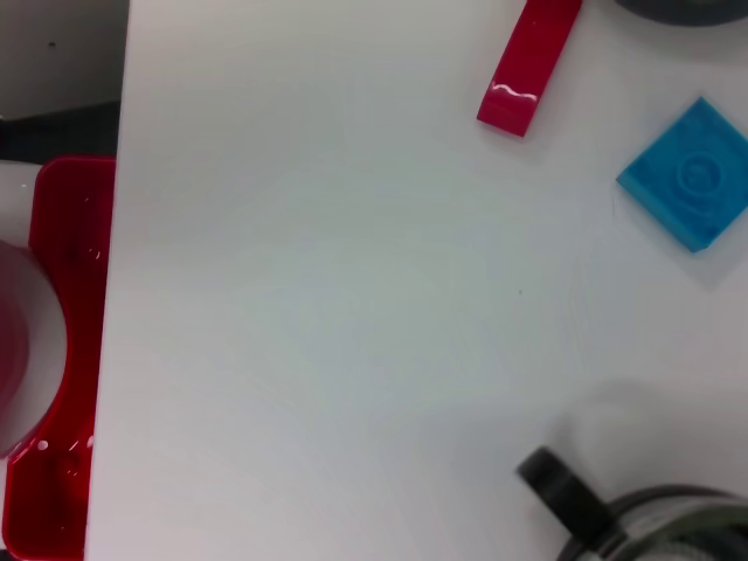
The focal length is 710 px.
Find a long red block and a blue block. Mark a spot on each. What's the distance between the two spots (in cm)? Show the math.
Long red block: at (528, 69), depth ≈ 21.1 cm
Blue block: at (692, 174), depth ≈ 20.7 cm
Gap across the image ≈ 5.6 cm
Depth gap = 21.1 − 20.7 = 0.4 cm
Total distance = √(gap across the image² + depth gap²) = √(5.6² + 0.4²) = 5.6 cm
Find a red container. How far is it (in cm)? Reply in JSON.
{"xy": [88, 339], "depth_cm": 68.5}
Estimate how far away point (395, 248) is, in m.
0.22
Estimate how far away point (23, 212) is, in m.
0.74
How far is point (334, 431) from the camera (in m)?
0.21
